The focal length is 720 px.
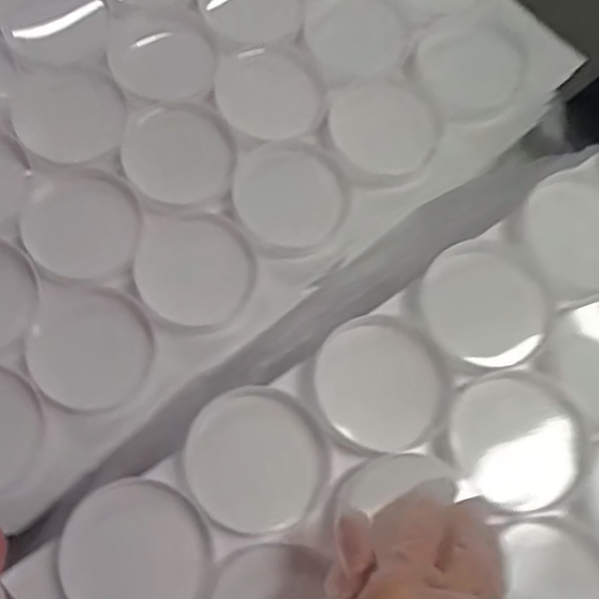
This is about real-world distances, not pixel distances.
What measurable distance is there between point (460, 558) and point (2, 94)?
0.408m

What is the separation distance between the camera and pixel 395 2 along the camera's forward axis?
0.559 m

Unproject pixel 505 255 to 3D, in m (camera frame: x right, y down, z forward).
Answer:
(0.122, -0.026, 0.450)

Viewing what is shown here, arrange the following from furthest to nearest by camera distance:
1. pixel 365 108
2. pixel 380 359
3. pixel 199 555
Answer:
pixel 365 108
pixel 380 359
pixel 199 555

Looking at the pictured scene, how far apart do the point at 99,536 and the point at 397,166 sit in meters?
0.319

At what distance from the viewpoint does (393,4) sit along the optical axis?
1.833ft

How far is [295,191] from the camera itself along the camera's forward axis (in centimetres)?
49.4

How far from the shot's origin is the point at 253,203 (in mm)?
485

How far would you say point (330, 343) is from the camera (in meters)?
0.417

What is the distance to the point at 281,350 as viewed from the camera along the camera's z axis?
0.471 metres

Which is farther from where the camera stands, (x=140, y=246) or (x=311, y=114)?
(x=311, y=114)

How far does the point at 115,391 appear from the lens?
433mm

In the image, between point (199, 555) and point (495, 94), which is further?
point (495, 94)

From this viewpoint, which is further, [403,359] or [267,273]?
[267,273]

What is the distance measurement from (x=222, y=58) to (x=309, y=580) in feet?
1.167

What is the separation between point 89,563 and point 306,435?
0.135 metres

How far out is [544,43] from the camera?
541 millimetres

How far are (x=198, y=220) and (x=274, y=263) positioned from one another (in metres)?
0.057

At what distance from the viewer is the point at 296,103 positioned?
0.520 m

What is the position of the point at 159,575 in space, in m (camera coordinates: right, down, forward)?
(-0.072, 0.142, 0.358)

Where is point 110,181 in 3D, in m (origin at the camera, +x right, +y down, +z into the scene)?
(-0.125, -0.078, 0.473)

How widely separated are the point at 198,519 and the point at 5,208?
23.3 cm

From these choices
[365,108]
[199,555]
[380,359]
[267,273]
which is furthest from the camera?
[365,108]
